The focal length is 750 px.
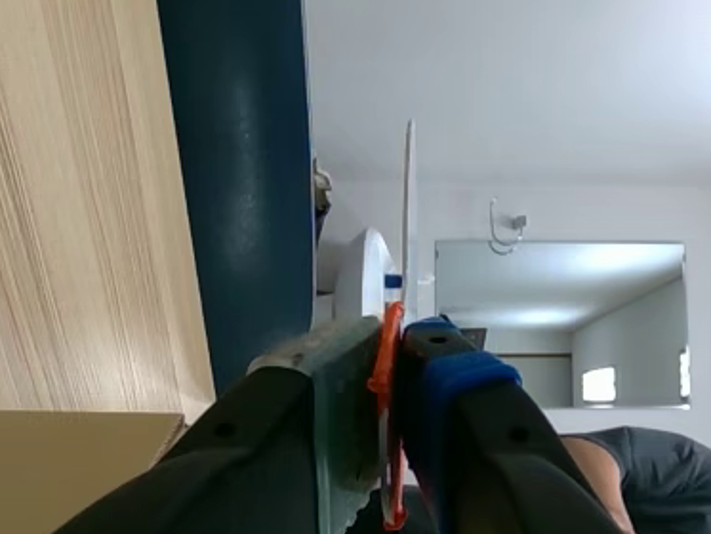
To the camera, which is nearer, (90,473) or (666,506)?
(90,473)

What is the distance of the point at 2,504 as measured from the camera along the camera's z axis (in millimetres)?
187

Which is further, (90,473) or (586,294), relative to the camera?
(586,294)

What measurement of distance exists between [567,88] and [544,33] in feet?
1.02

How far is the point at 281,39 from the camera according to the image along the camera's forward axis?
0.59 m

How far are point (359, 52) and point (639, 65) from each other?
29.37 inches

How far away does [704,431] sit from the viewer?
2.57 metres

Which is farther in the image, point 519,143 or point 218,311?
point 519,143

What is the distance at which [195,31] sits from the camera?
0.55m

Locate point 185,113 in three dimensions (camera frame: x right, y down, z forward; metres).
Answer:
(-0.118, -0.108, 0.564)

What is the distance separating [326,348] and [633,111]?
2.31 metres

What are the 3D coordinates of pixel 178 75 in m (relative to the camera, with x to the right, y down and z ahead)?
(-0.121, -0.133, 0.555)

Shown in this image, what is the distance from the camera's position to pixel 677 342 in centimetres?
268.4

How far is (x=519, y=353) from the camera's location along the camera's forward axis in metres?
3.09

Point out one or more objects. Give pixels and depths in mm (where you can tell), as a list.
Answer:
- paddle (410, 210)
- dark shirt (681, 523): 977 mm

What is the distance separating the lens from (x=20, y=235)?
337 mm

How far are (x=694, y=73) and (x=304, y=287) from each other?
1706 mm

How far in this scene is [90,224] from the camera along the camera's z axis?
40.1 cm
